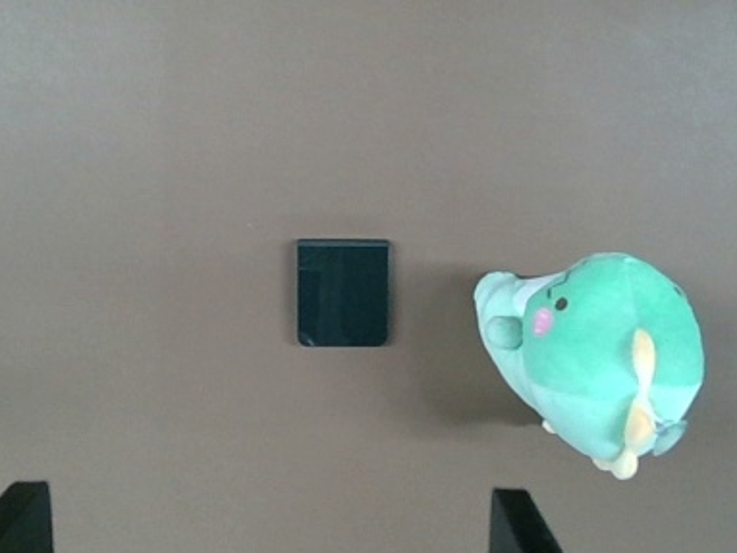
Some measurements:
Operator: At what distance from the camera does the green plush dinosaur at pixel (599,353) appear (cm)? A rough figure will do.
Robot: Maybe 43 centimetres.
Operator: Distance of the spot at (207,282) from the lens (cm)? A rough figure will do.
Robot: The depth is 59 centimetres.
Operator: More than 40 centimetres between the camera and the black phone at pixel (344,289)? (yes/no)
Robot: yes
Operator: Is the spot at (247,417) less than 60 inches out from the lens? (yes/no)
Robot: yes
